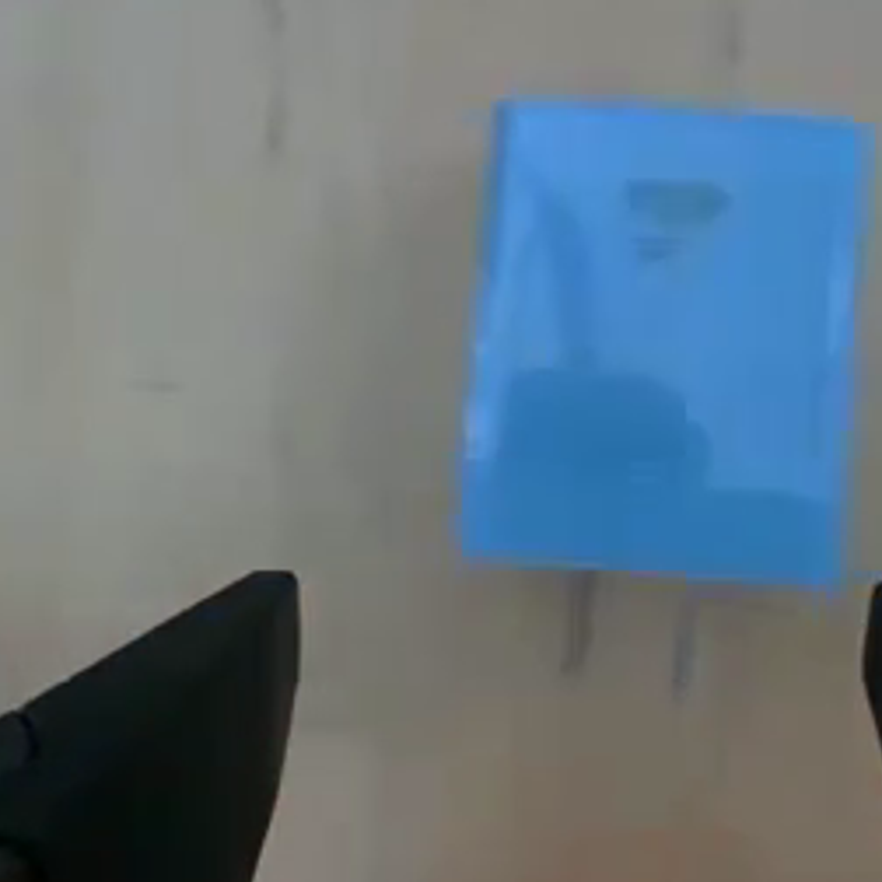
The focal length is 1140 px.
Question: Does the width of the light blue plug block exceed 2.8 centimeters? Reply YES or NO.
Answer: YES

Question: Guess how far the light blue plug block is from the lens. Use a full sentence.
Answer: Along the camera's viewing axis, the light blue plug block is 13.1 centimeters out.

